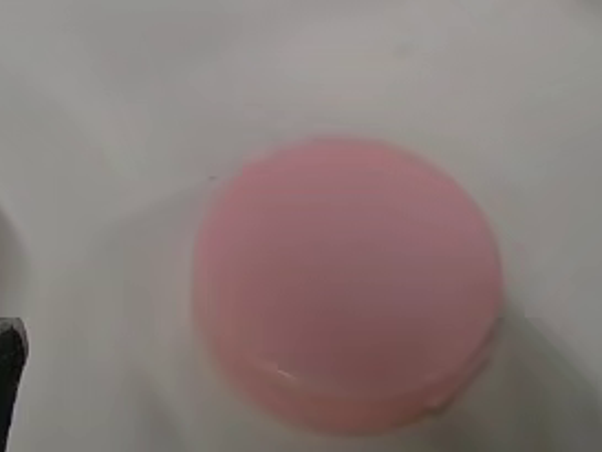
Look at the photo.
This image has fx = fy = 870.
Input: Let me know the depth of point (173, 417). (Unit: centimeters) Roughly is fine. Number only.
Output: 15
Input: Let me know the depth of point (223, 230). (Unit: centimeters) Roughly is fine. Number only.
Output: 16
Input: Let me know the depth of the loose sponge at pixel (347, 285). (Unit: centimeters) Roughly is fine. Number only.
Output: 15
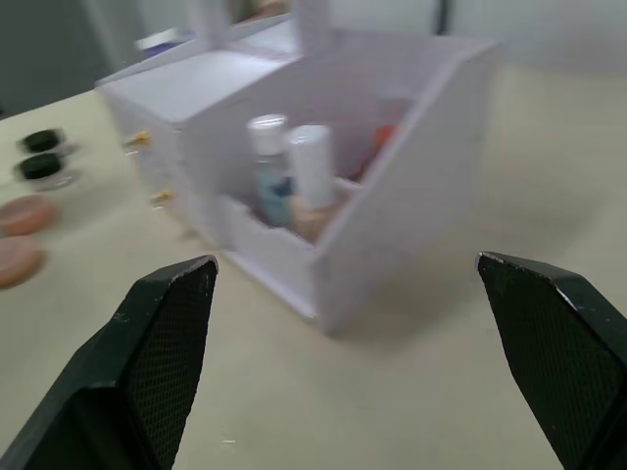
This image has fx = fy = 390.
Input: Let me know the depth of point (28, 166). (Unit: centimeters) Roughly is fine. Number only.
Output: 46
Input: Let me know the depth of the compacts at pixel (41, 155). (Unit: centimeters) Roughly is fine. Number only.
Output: 47
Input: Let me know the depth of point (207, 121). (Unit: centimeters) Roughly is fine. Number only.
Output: 25
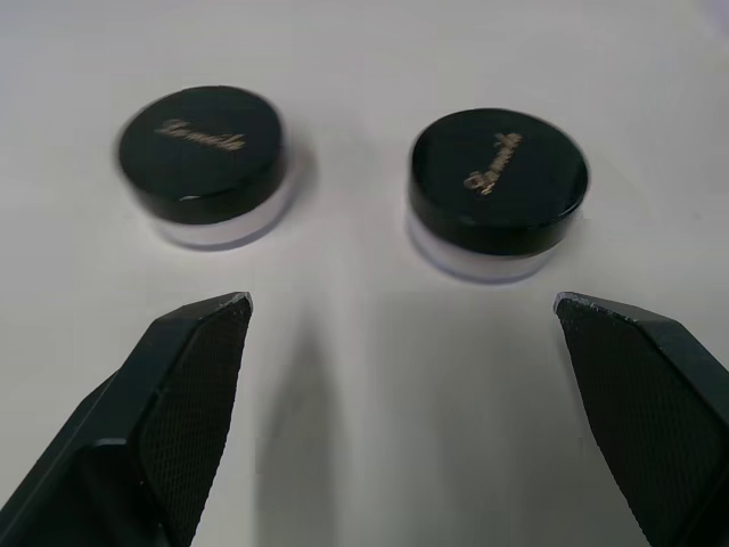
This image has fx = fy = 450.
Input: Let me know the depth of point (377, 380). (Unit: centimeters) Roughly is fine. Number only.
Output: 13
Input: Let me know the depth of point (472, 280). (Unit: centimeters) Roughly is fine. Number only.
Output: 14
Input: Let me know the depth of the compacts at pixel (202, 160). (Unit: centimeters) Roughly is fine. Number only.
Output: 14
